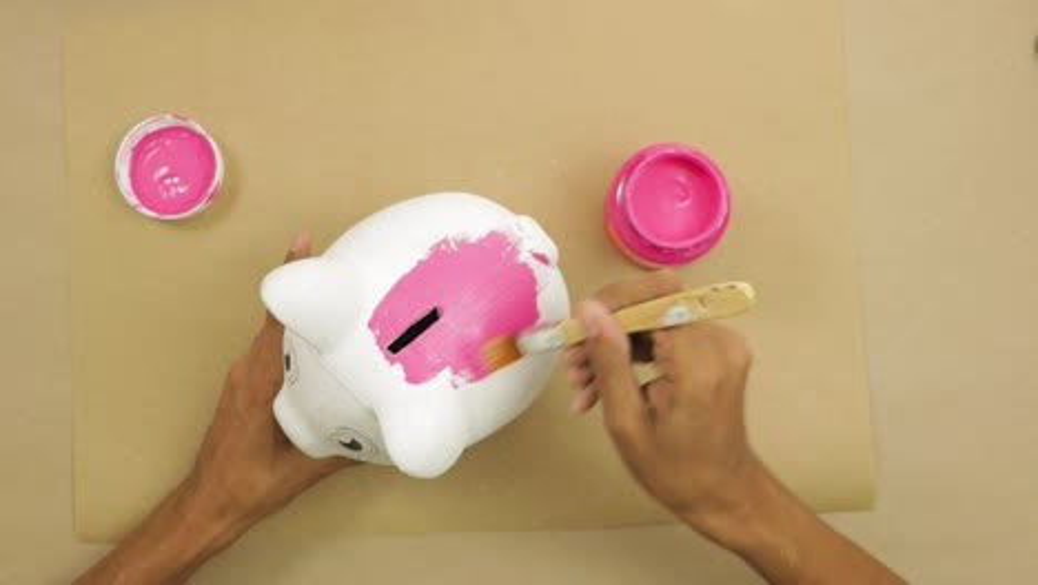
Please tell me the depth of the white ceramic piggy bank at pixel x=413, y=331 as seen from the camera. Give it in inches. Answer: 26.7 in
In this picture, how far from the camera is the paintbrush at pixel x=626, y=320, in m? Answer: 0.682 m
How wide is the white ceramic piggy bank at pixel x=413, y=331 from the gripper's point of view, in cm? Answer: 11.9 cm
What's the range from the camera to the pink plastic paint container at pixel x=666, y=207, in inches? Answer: 33.1 in
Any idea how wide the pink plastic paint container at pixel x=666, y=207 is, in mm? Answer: 71 mm
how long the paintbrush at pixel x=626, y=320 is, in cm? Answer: 13.1 cm
